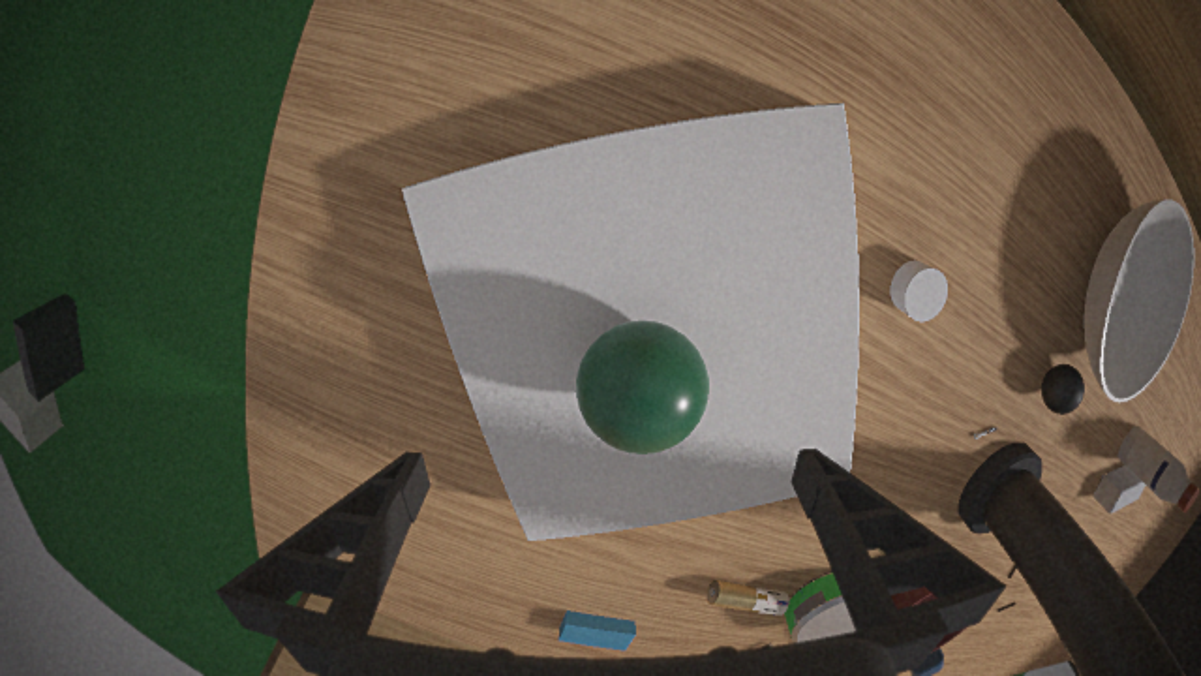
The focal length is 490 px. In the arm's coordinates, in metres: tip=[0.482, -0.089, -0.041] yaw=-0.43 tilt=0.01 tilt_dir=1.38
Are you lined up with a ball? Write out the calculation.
Ball: pixel (642, 387)
Spot straight below the gripper: (610, 373)
Error right in the picture ~ 0.012 m
Error up in the picture ~ -0.004 m
Picture right, in the arm's axes = (cos(yaw), sin(yaw)) = (cos(-0.43), sin(-0.43)) = (0.909, -0.417)
Picture up, in the arm's axes = (-sin(yaw), cos(yaw)) = (0.417, 0.909)
Move = error right * picture right + error up * picture up = 0.012 * (0.909, -0.417) + (-0.004) * (0.417, 0.909) = (0.009, -0.009) m
Goal = tip + move = (0.482, -0.089) + (0.009, -0.009) = (0.491, -0.098) m
Length of the move = sqrt(0.009**2 + (-0.009)**2) = 0.013 m
Lined up (within 0.02 m)? 0.013 < 0.02, so yes
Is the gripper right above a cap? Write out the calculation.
Cap: pixel (918, 290)
Spot straight below the gripper: (610, 373)
Error right in the picture ~ 0.175 m
Error up in the picture ~ 0.014 m
Picture right, in the arm's axes = (cos(yaw), sin(yaw)) = (cos(-0.43), sin(-0.43)) = (0.909, -0.417)
Picture up, in the arm's axes = (-sin(yaw), cos(yaw)) = (0.417, 0.909)
Move = error right * picture right + error up * picture up = 0.175 * (0.909, -0.417) + 0.014 * (0.417, 0.909) = (0.165, -0.060) m
Goal = tip + move = (0.482, -0.089) + (0.165, -0.060) = (0.647, -0.149) m
Length of the move = sqrt(0.165**2 + (-0.060)**2) = 0.176 m
Lined up (within 0.02 m)? 0.176 >= 0.02, so no
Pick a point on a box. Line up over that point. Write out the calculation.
Box: pixel (680, 256)
Spot straight below the gripper: (610, 373)
Error right in the picture ~ 0.031 m
Error up in the picture ~ 0.033 m
Picture right, in the arm's axes = (cos(yaw), sin(yaw)) = (cos(-0.43), sin(-0.43)) = (0.909, -0.417)
Picture up, in the arm's axes = (-sin(yaw), cos(yaw)) = (0.417, 0.909)
Move = error right * picture right + error up * picture up = 0.031 * (0.909, -0.417) + 0.033 * (0.417, 0.909) = (0.042, 0.017) m
Goal = tip + move = (0.482, -0.089) + (0.042, 0.017) = (0.524, -0.072) m
Length of the move = sqrt(0.042**2 + 0.017**2) = 0.045 m
Already lined up (within 0.02 m)? 0.045 >= 0.02, so no
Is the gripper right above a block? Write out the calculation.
Block: pixel (597, 629)
Spot straight below the gripper: (610, 373)
Error right in the picture ~ -0.011 m
Error up in the picture ~ -0.279 m
Picture right, in the arm's axes = (cos(yaw), sin(yaw)) = (cos(-0.43), sin(-0.43)) = (0.909, -0.417)
Picture up, in the arm's axes = (-sin(yaw), cos(yaw)) = (0.417, 0.909)
Move = error right * picture right + error up * picture up = -0.011 * (0.909, -0.417) + (-0.279) * (0.417, 0.909) = (-0.126, -0.249) m
Goal = tip + move = (0.482, -0.089) + (-0.126, -0.249) = (0.356, -0.338) m
Length of the move = sqrt((-0.126)**2 + (-0.249)**2) = 0.279 m
Lined up (within 0.02 m)? 0.279 >= 0.02, so no
